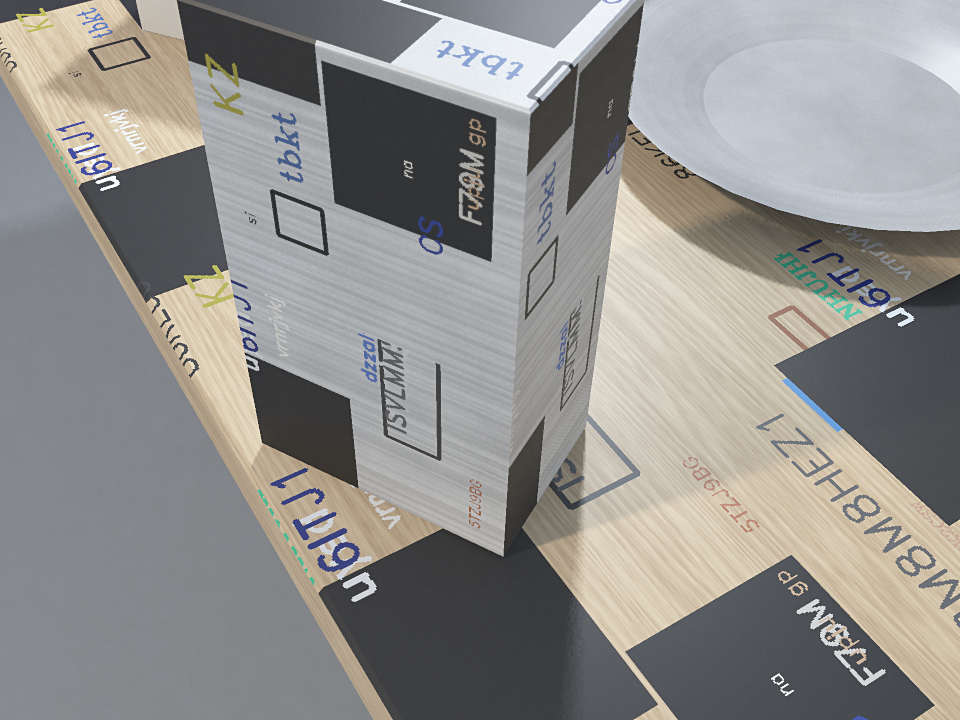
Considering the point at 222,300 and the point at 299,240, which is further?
the point at 222,300

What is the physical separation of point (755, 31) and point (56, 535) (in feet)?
3.232

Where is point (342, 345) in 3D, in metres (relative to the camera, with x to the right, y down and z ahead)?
(-0.040, -0.004, 0.324)

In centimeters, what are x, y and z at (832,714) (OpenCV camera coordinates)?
(10.2, 10.3, 32.2)

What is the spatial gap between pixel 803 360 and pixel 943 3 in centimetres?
26.8

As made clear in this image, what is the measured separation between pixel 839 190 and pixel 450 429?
0.827ft

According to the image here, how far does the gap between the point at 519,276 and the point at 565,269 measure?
3.5 centimetres

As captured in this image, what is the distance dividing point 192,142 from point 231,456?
0.182 m

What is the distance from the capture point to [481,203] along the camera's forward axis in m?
0.259

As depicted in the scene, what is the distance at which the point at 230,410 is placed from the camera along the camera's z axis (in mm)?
398

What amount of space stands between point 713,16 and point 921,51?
107 mm

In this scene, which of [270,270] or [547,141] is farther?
[270,270]

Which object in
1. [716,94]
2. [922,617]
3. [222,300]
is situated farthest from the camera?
[716,94]

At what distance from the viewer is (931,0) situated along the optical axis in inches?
22.74

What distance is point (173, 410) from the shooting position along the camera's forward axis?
1.378 m

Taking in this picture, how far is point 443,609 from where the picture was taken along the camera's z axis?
13.51 inches

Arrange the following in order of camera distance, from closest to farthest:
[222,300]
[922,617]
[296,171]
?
[296,171], [922,617], [222,300]

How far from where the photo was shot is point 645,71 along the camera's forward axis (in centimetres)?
53.1

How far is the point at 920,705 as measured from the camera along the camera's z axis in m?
0.324

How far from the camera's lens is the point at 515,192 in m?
0.252

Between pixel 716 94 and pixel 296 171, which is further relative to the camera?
pixel 716 94

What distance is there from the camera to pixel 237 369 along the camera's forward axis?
1.351 ft

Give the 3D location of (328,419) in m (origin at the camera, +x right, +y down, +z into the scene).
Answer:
(-0.049, 0.019, 0.355)
